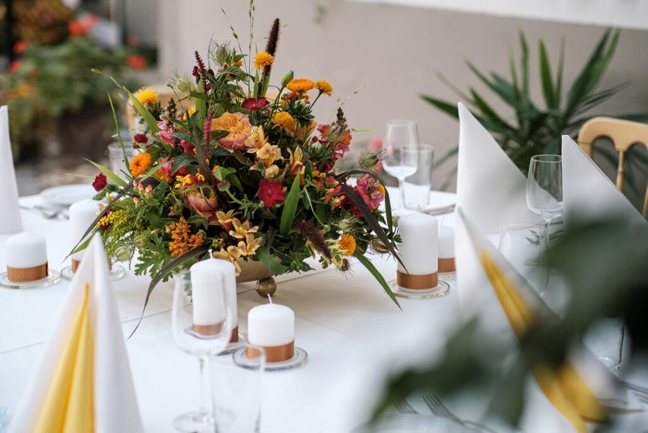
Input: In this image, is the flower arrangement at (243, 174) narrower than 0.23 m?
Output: nope
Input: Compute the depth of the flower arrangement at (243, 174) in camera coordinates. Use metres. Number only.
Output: 1.60
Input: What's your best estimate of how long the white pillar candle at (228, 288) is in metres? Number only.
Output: 0.10
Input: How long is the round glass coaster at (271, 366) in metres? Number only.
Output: 0.09
